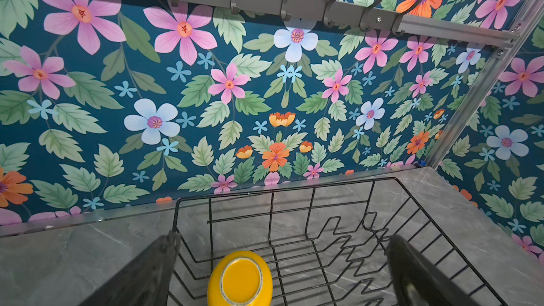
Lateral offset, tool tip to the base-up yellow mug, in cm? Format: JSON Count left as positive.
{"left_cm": 4.7}
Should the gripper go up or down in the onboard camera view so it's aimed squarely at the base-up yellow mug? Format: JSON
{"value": "down"}
